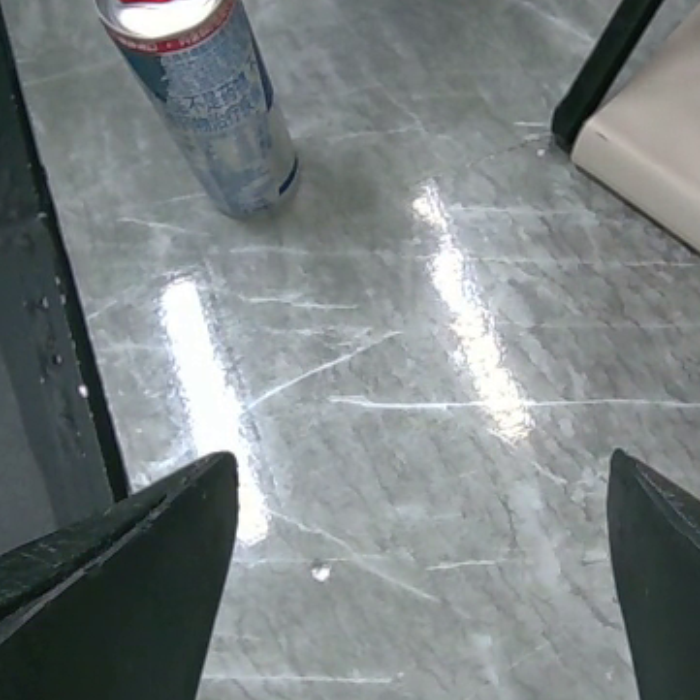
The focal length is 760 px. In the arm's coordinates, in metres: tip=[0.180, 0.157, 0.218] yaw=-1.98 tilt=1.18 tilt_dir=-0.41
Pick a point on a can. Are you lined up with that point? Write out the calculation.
Can: at (173, 18)
Going straight down, the gripper lands at: (446, 558)
Gap right in the picture: about -0.098 m
Gap up in the picture: about 0.184 m
Picture right, in the arm's axes = (cos(yaw), sin(yaw)) = (cos(-1.98), sin(-1.98)) = (-0.398, -0.917)
Picture up, in the arm's axes = (-sin(yaw), cos(yaw)) = (0.917, -0.398)
Move = gap right * picture right + gap up * picture up = -0.098 * (-0.398, -0.917) + 0.184 * (0.917, -0.398) = (0.208, 0.017) m
Target = tip + move = (0.180, 0.157) + (0.208, 0.017) = (0.388, 0.174) m
Length of the move = sqrt(0.208^2 + 0.017^2) = 0.209 m
Lined up (within 0.02 m)? 0.209 >= 0.02, so no
